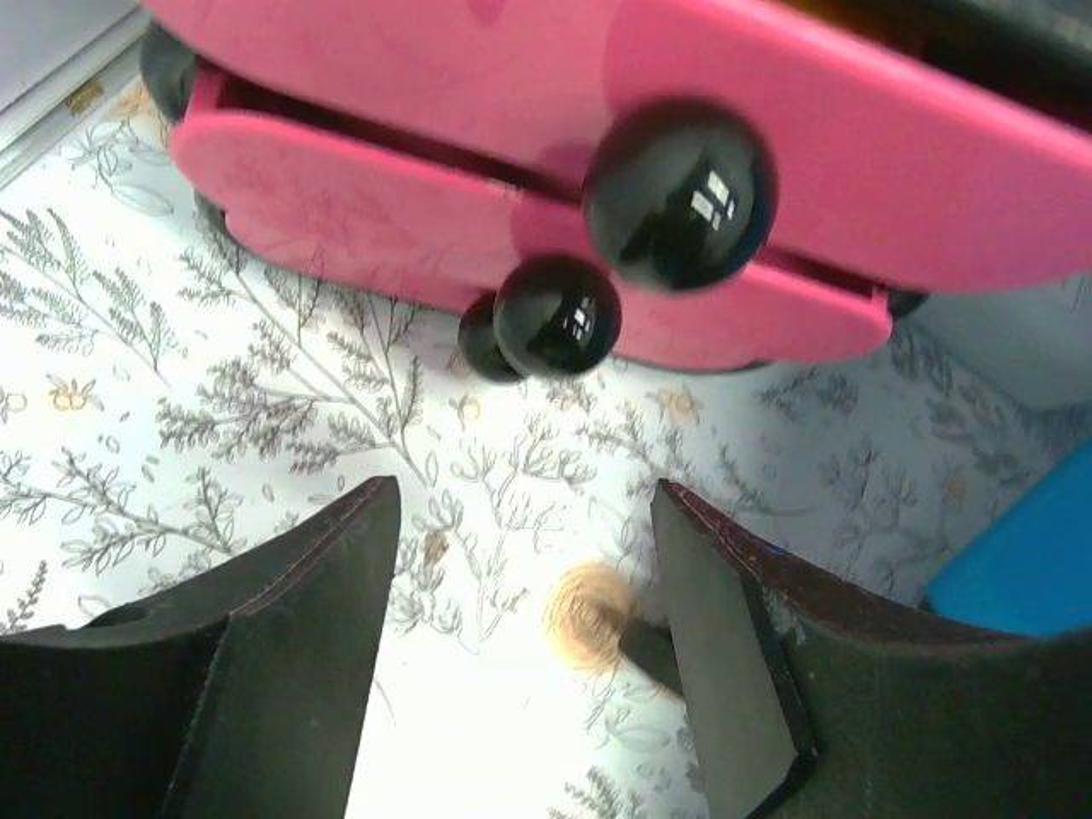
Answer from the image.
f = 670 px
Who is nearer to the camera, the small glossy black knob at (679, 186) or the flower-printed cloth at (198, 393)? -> Between the small glossy black knob at (679, 186) and the flower-printed cloth at (198, 393), the one more in the foreground is the small glossy black knob.
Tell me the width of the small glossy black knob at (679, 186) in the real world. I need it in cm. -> In reality, the small glossy black knob at (679, 186) is 2.9 cm wide.
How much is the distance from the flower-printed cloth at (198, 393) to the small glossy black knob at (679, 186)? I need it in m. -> The 3D distance between the flower-printed cloth at (198, 393) and the small glossy black knob at (679, 186) comes to 0.183 m.
